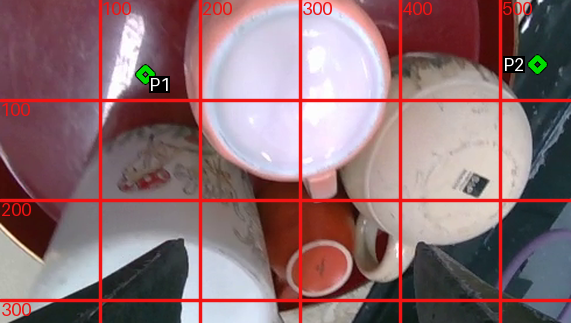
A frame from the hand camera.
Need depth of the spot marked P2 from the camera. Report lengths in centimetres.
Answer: 30.8 cm.
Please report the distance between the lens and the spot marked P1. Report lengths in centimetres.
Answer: 27.3 cm.
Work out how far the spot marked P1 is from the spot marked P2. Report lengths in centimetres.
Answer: 23.8 cm.
